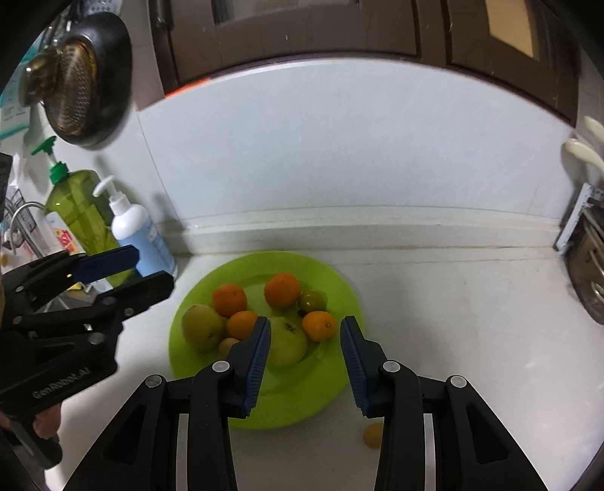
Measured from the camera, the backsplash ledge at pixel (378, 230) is 305 millimeters away.
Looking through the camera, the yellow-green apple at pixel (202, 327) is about 212 millimeters away.
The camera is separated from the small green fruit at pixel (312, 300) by 244 millimeters.
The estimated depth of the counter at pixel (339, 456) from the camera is 150 millimeters.
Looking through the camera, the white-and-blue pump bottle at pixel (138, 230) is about 243 millimeters away.
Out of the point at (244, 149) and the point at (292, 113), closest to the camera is the point at (292, 113).
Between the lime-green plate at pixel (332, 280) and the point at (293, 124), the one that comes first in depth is the point at (293, 124).
